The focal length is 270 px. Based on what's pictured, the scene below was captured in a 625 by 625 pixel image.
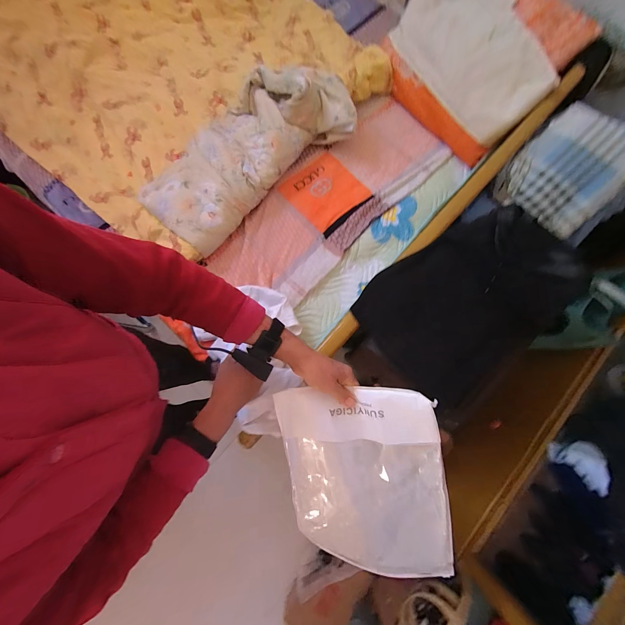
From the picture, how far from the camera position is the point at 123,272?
0.29 m

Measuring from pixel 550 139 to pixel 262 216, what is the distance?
0.86 meters

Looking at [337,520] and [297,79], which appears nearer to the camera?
[337,520]

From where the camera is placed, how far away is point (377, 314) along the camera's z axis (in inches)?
25.27

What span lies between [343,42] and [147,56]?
72.2 centimetres

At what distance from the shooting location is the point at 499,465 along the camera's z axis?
3.000 feet

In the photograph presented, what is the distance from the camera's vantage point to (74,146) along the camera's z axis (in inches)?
37.99

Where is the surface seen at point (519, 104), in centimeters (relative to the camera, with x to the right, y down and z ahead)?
(59.4, -59.8, 77.4)

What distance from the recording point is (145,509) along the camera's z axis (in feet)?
1.13

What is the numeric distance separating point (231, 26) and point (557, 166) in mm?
1208

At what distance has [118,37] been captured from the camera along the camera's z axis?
39.19 inches

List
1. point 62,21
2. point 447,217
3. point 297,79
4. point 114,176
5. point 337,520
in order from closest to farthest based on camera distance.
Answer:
point 337,520
point 447,217
point 297,79
point 114,176
point 62,21

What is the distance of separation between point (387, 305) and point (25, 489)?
60.8cm

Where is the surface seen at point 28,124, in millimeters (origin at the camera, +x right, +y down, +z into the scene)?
(-1008, -668, 956)

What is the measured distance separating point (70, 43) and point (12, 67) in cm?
26.6

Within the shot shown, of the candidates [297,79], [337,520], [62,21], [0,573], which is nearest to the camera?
[0,573]

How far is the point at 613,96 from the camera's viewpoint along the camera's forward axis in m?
0.88

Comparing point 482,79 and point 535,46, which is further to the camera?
point 482,79

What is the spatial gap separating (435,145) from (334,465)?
3.454 ft

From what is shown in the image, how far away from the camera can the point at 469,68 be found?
0.87 meters

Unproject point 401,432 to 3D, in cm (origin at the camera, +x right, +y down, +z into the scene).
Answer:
(14.4, 19.4, 43.5)

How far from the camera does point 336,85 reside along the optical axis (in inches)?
34.01

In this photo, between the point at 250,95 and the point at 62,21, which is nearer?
the point at 250,95
